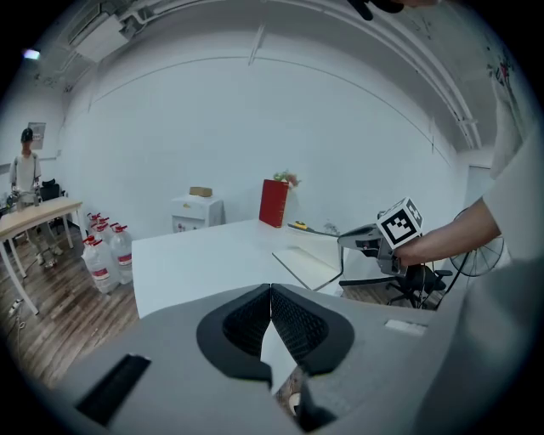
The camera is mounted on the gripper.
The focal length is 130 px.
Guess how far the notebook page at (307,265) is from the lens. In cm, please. 43.2cm.
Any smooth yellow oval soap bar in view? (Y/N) N.
